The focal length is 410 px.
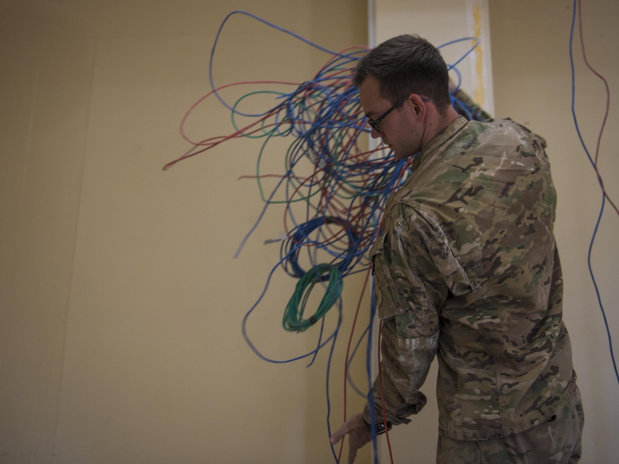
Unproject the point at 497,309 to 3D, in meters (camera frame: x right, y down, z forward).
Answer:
(0.37, 0.15, 0.81)

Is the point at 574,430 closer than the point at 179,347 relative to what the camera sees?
Yes

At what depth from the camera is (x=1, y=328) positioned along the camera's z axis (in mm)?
2000

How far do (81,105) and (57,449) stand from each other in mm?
1670

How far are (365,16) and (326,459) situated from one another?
206 centimetres

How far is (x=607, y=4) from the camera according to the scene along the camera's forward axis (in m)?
1.89

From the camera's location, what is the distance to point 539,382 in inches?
33.2

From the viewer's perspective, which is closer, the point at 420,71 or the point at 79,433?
the point at 420,71

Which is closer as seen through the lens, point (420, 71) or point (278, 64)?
point (420, 71)

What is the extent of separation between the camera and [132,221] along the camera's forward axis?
6.56 feet

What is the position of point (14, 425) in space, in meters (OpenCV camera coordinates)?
(-1.38, 0.91, 1.92)

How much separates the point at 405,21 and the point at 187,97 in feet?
3.57

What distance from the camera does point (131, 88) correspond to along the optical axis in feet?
6.84

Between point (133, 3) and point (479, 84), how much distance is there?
180 centimetres

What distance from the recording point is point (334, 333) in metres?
1.66

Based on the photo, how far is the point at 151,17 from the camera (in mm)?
2137

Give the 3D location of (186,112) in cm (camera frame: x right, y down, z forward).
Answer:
(-61, -60, 205)

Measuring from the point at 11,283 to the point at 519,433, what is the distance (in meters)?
2.25

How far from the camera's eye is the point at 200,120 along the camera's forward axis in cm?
202

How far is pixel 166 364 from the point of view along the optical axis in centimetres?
188

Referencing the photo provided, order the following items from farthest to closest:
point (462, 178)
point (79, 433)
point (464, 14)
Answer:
point (79, 433) > point (464, 14) > point (462, 178)

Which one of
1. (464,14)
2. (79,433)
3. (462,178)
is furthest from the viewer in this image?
(79,433)

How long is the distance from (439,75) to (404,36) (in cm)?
11
